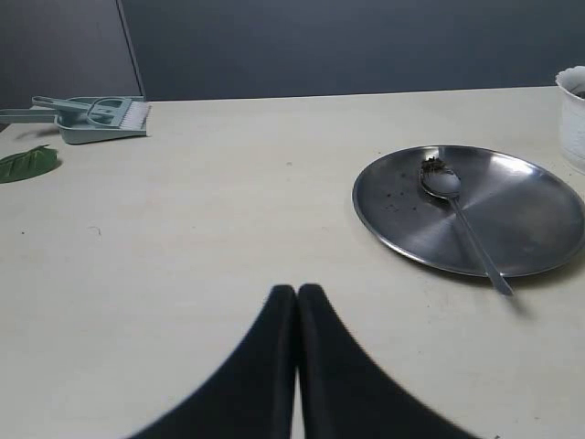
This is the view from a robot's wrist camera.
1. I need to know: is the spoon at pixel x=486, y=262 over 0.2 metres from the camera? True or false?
True.
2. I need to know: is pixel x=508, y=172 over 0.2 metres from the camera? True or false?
True.
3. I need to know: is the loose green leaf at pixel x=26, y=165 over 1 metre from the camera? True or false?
False.
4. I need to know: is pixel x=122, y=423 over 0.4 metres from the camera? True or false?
False.
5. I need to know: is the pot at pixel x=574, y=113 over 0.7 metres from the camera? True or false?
False.
